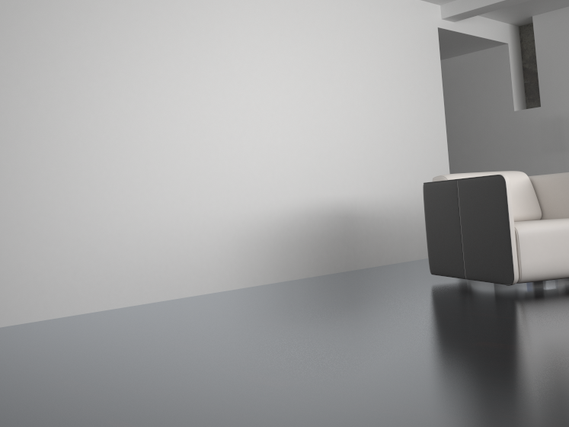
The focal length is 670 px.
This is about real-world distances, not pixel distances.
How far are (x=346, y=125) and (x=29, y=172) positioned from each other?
279cm

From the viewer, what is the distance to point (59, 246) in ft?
12.8

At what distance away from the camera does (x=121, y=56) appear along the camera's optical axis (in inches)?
166

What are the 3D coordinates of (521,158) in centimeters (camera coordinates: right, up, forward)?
(267, 62, 763)

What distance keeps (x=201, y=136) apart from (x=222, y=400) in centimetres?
287

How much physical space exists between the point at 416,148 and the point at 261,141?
194 centimetres

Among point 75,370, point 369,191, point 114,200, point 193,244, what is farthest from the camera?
point 369,191

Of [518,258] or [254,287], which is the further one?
[254,287]

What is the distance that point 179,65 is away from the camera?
4516 millimetres

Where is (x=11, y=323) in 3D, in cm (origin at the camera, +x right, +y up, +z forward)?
(-150, -60, 370)

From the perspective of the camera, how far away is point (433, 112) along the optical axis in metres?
6.56

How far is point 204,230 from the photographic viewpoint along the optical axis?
4614 millimetres

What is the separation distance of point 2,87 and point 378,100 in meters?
3.36

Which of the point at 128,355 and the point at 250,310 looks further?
the point at 250,310

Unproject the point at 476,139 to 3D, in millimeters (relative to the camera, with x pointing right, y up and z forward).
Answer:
(2281, 888, 8018)

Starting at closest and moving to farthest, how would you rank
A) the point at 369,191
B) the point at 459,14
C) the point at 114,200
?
the point at 114,200
the point at 369,191
the point at 459,14

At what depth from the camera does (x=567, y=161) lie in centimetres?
726

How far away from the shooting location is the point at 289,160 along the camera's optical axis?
519 cm

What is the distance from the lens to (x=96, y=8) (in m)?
4.10

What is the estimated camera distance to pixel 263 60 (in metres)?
5.04

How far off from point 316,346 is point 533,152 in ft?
18.5

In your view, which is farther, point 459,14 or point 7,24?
point 459,14

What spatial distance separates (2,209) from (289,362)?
6.82 ft
